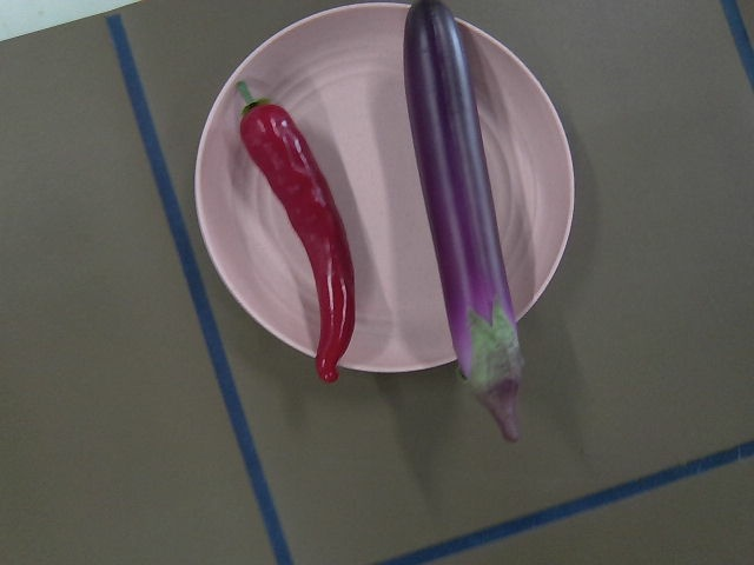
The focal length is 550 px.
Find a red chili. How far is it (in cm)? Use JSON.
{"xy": [276, 144], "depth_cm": 32.6}
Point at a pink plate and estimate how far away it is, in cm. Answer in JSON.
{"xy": [331, 67], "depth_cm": 34.6}
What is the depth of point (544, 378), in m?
0.35
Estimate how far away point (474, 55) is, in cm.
34.4
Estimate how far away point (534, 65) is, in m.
0.36
